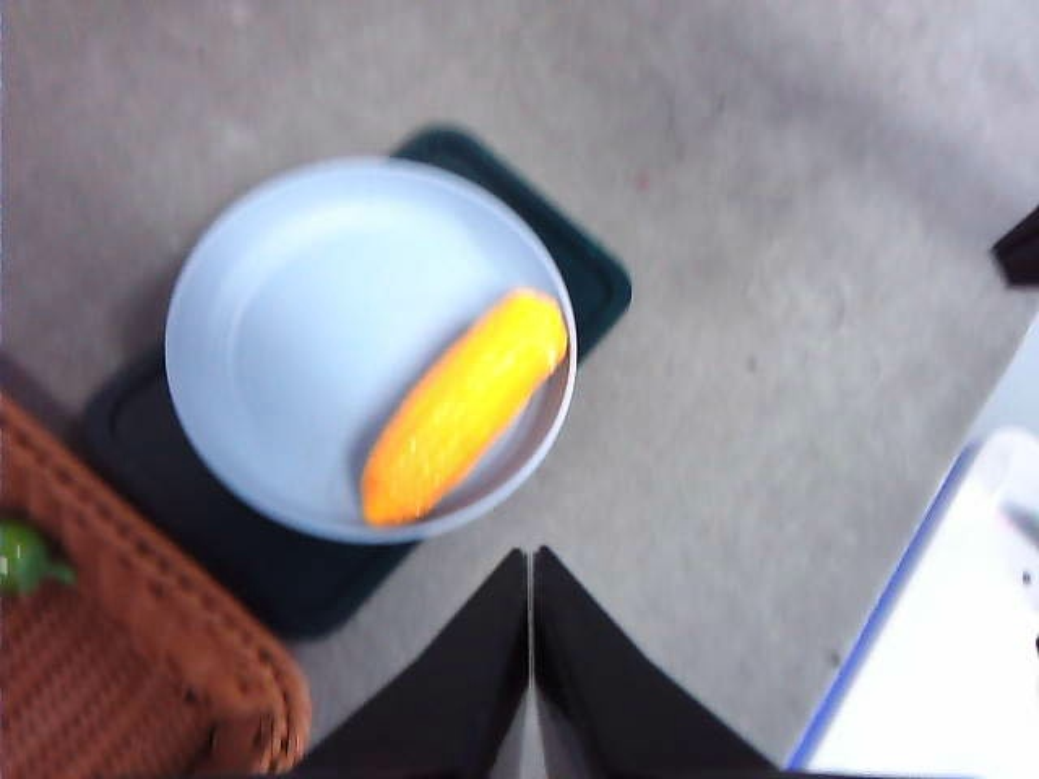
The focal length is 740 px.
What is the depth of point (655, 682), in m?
0.080
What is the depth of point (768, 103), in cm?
52.0
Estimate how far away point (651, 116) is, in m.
0.498
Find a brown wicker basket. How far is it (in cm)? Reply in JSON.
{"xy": [114, 651], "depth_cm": 32.3}
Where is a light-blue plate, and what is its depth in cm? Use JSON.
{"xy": [310, 310], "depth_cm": 40.4}
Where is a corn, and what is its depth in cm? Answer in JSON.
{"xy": [466, 404], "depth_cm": 35.2}
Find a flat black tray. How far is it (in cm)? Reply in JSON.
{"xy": [245, 554], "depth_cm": 35.3}
